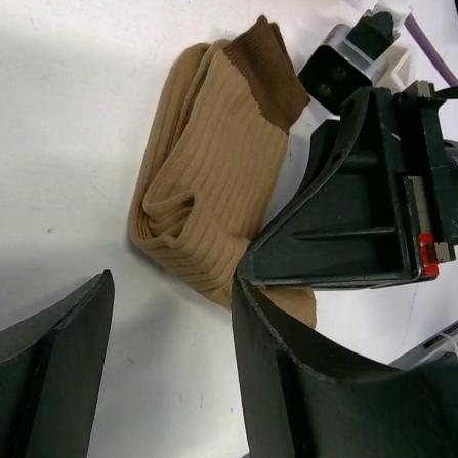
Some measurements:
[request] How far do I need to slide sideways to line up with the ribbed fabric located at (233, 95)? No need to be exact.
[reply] 0.03 m right.
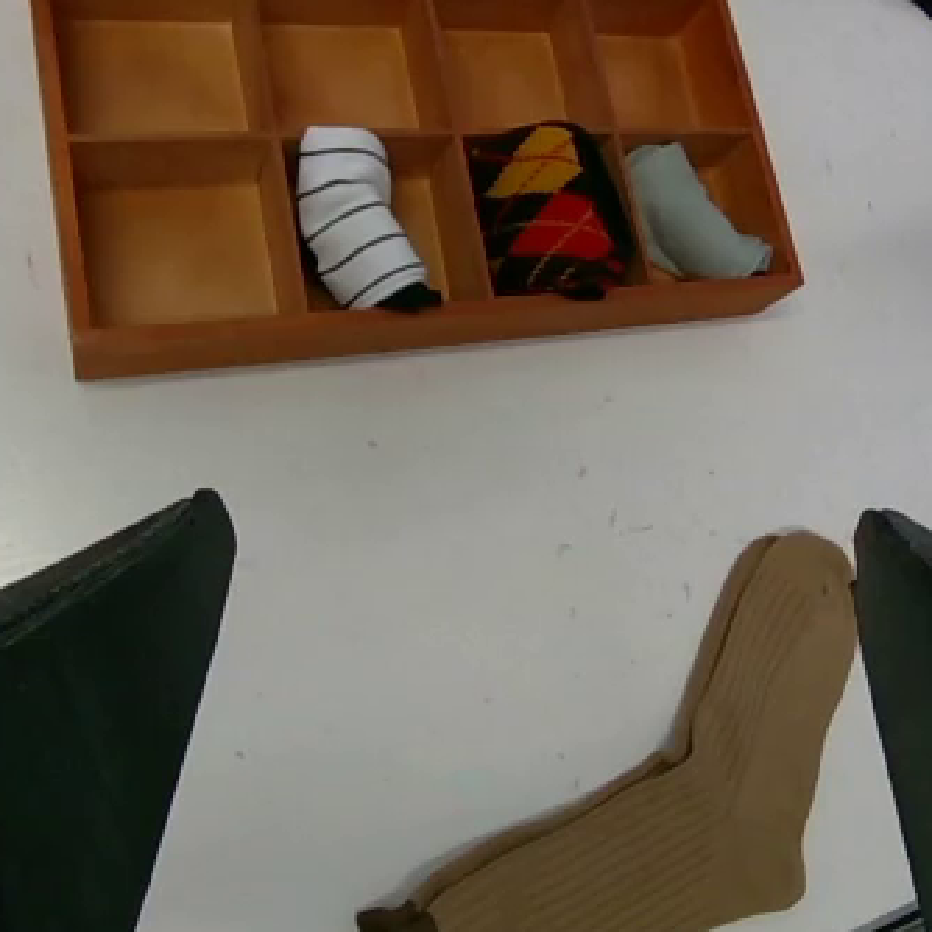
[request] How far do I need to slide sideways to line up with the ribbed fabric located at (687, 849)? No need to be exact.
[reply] 0.05 m right.
